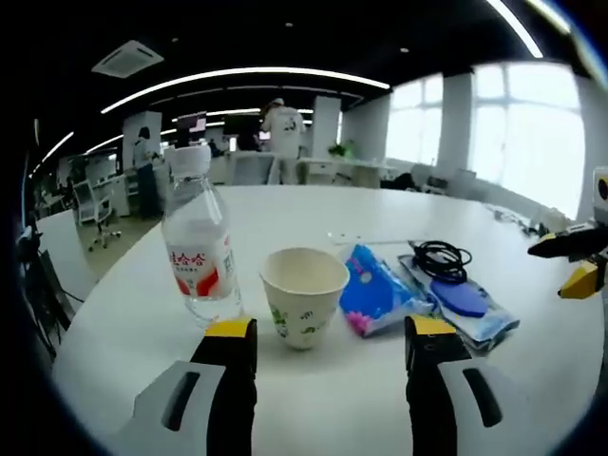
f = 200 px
Query: Compute the depth of the packet located at (x=475, y=322) in camera coordinates. I need it in m.
Result: Roughly 0.186 m.
Query: What distance is the table located at (x=285, y=399) from the camera at? I need it in m.
Result: Roughly 0.119 m.
Query: Which object has the greater depth, pixel (x=259, y=332) or pixel (x=446, y=110)?
Result: Pixel (x=446, y=110).
